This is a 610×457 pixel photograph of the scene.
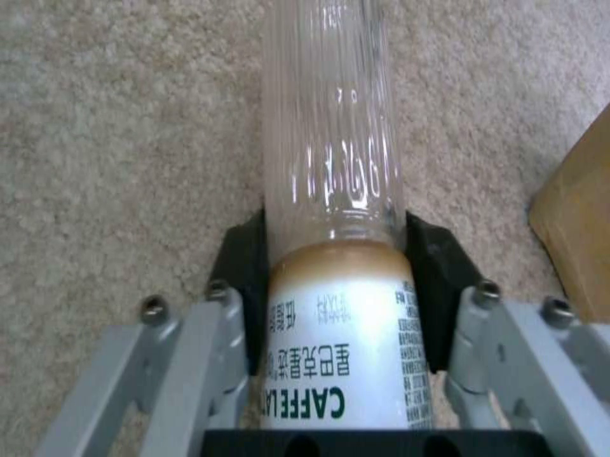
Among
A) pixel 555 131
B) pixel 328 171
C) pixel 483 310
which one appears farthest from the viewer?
pixel 555 131

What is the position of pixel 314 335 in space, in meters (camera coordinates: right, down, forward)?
(0.002, 0.022, 0.084)

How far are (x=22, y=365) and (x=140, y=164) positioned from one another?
2.17 inches

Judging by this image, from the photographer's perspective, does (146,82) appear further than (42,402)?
Yes

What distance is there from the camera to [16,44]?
0.349ft

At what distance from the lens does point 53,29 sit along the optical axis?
0.367 feet

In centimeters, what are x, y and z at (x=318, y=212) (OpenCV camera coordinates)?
(0.4, -0.3, 9.7)

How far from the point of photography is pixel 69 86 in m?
0.109

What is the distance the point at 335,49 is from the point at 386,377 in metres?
0.080

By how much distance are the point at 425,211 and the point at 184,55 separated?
0.123 meters

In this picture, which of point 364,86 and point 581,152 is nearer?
point 364,86

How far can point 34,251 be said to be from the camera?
92 millimetres

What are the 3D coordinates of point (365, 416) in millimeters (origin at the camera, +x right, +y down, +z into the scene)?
(14, 35, 76)

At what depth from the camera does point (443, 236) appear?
3.93 inches

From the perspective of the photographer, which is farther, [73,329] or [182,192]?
[182,192]

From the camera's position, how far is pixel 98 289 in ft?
0.312

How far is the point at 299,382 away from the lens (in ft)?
0.268

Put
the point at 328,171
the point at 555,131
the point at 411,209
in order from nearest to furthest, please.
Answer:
the point at 328,171 → the point at 411,209 → the point at 555,131

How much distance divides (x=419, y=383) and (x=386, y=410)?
0.046ft

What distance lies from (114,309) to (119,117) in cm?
5.2

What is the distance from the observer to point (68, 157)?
0.335 ft

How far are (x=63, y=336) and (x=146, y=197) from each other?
0.040 m

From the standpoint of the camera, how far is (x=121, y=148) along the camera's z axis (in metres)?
0.109
